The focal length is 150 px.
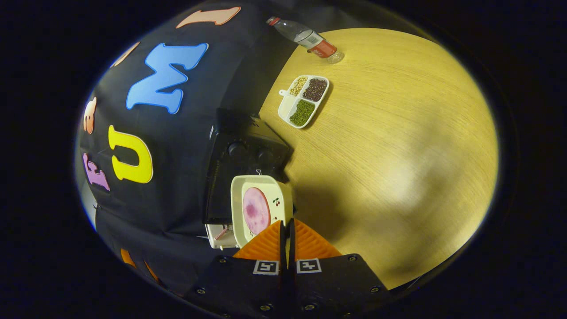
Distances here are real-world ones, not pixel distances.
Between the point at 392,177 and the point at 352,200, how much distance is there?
0.257 feet

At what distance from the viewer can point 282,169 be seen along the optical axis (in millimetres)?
372

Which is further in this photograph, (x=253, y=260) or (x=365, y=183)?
(x=365, y=183)

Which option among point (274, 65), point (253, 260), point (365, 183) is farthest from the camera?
point (274, 65)

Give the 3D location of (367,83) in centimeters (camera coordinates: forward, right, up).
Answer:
(18.9, 15.3, 16.7)

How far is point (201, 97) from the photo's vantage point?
42.1cm

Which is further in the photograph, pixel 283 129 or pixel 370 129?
pixel 283 129

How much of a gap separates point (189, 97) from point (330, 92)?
0.50 m

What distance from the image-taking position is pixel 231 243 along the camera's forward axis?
49.4 cm

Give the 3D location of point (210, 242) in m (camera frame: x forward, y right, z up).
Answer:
(0.478, -0.335, -0.406)

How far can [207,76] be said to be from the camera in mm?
381

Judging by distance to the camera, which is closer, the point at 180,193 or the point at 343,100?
the point at 343,100

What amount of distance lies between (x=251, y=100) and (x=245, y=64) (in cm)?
18.1

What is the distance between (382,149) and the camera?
0.571 feet

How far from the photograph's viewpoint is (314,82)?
0.29 m

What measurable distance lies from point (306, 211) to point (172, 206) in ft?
2.48

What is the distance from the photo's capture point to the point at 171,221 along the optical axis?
0.61m

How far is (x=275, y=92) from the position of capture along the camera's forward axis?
47.2 centimetres

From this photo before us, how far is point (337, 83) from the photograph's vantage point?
24.8cm

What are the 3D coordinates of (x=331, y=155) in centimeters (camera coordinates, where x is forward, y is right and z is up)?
(25.4, 8.6, 1.6)

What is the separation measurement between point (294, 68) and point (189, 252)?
4.082ft

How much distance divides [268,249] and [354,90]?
300mm

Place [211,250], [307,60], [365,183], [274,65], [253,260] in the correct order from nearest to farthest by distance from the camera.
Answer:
[253,260] → [365,183] → [307,60] → [274,65] → [211,250]
